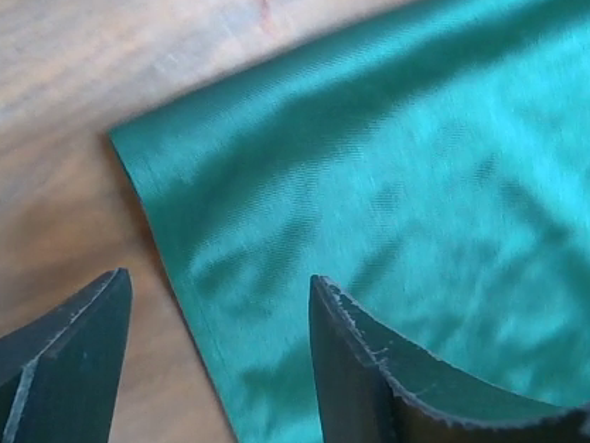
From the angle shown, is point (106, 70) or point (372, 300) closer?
point (106, 70)

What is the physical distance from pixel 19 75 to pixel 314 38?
0.360 ft

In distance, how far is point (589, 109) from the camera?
274 millimetres

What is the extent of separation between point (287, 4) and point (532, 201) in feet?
0.487

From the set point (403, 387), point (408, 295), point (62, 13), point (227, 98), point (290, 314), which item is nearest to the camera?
point (403, 387)

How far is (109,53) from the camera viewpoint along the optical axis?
0.185 metres

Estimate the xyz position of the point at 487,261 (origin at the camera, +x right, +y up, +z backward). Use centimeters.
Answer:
(8.8, -1.8, -26.2)

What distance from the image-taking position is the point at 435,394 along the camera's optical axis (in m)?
0.077

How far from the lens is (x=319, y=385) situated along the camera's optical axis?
0.129m

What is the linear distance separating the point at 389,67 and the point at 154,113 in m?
0.098

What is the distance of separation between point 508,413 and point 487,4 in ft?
0.714

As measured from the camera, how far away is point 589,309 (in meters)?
0.293

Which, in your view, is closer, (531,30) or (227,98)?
(227,98)

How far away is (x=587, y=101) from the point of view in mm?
273

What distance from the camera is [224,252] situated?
211 mm

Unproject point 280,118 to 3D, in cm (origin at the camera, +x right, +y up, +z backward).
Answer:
(-0.6, 4.0, -21.3)

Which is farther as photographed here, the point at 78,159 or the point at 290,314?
the point at 290,314

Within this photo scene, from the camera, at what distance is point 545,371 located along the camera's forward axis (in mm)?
286

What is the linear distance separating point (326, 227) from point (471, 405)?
15.8 cm

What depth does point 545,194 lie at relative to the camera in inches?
10.67

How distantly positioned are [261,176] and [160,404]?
96 millimetres

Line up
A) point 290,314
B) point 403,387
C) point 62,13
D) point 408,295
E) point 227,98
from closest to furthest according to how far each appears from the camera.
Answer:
point 403,387 < point 62,13 < point 227,98 < point 290,314 < point 408,295

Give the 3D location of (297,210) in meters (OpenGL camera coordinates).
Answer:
(0.001, 0.005, -0.221)
